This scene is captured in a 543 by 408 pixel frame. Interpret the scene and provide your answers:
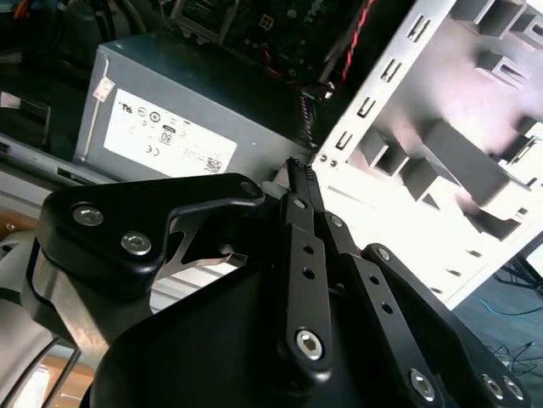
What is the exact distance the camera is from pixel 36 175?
21.9cm

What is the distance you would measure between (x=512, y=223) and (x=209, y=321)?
424mm

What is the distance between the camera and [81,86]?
34.4 centimetres

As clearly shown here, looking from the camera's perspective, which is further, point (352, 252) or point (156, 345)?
point (352, 252)

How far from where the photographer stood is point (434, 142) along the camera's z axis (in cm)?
34.7

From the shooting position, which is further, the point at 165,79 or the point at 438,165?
the point at 438,165

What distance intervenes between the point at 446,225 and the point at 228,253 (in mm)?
399

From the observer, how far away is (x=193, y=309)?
69mm

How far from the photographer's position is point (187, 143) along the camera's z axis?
8.44 inches

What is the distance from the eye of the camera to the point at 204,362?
0.06m

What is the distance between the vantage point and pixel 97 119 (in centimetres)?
20.8

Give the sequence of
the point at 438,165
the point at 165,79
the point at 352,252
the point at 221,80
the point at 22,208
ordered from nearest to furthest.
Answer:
the point at 352,252
the point at 165,79
the point at 221,80
the point at 438,165
the point at 22,208

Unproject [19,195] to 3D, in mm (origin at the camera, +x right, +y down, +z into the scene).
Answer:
(-324, -8, 429)

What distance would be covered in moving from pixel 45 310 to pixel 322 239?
8.4cm

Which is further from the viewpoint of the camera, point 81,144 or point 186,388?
point 81,144

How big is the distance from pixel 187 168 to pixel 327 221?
0.13 metres

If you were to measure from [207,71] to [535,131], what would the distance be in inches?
13.21

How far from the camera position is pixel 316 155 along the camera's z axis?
0.20 m

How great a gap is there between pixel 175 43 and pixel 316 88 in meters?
0.14

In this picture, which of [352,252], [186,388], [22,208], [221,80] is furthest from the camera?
[22,208]

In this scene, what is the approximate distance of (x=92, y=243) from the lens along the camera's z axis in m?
0.07

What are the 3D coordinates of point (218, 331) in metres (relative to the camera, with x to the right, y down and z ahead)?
(-0.010, 0.026, 0.067)

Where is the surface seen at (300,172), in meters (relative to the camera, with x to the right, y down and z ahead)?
(0.014, -0.014, 0.156)
